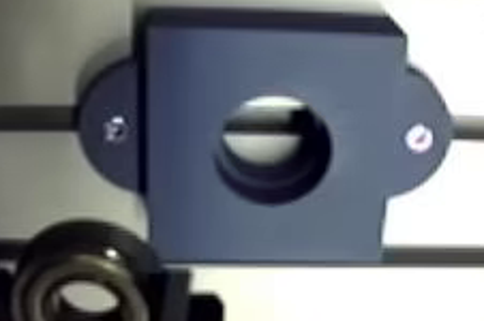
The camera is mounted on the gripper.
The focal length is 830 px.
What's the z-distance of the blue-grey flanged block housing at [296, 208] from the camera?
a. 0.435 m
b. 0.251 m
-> b.
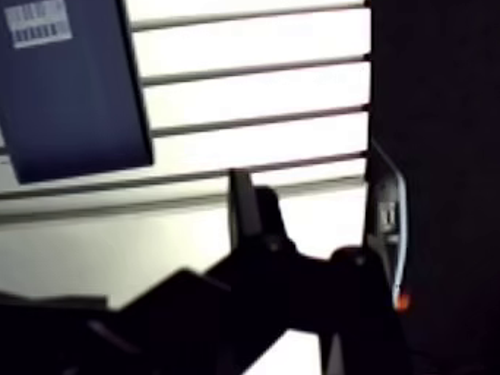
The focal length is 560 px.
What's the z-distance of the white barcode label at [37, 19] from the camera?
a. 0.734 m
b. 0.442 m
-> b.
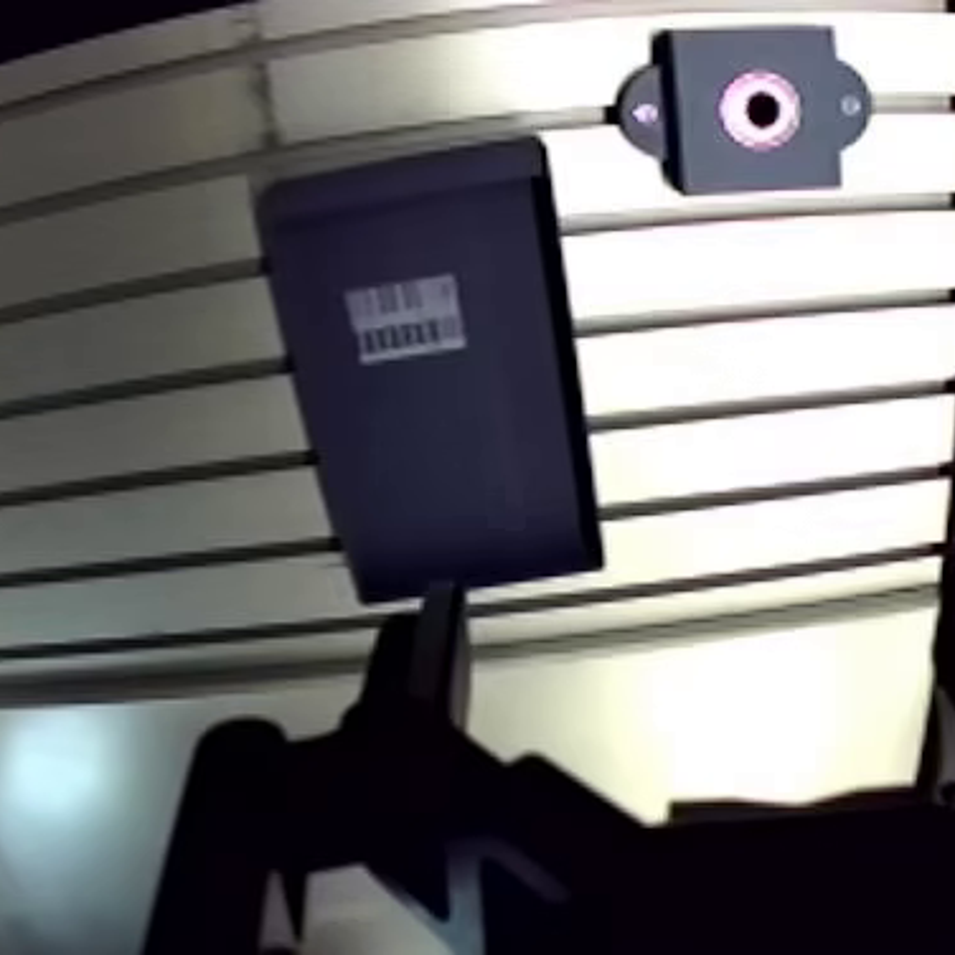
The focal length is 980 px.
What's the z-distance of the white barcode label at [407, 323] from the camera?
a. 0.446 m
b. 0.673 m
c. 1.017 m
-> a.
